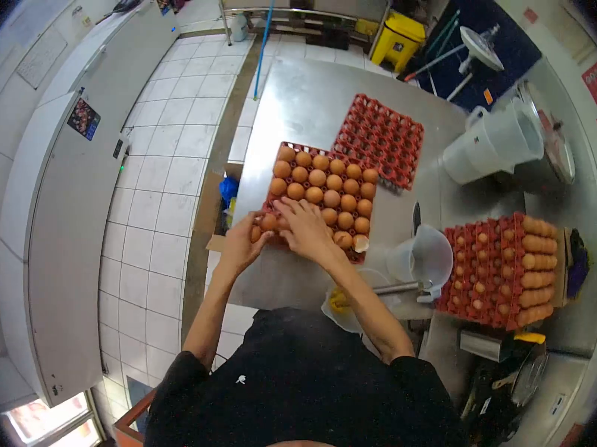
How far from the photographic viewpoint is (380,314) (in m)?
0.359

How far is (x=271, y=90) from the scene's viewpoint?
74.8 cm

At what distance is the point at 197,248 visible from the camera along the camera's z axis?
4.193ft

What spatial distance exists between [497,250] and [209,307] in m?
0.685

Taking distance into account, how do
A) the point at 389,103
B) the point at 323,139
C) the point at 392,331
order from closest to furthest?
1. the point at 392,331
2. the point at 323,139
3. the point at 389,103

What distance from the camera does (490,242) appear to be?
45.1cm

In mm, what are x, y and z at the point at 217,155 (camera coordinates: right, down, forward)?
(-567, -478, 1501)

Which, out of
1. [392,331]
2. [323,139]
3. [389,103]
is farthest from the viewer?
[389,103]

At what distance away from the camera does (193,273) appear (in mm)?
1284

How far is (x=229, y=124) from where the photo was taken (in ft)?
5.112

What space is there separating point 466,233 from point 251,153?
2.346 feet

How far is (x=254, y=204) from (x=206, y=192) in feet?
2.510

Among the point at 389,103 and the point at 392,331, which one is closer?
the point at 392,331

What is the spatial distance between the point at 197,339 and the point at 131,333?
1572 millimetres

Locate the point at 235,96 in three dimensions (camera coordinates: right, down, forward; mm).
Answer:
(-509, -1026, 1608)

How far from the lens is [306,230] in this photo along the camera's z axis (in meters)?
0.426

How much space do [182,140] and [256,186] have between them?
3.952 ft

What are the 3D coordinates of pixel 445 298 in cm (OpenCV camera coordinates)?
(48.9, 25.0, 62.4)

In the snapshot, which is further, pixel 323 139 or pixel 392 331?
pixel 323 139

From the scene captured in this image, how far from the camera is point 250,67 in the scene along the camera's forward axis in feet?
5.628

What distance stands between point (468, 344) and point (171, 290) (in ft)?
5.466

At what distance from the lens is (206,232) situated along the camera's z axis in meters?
1.237
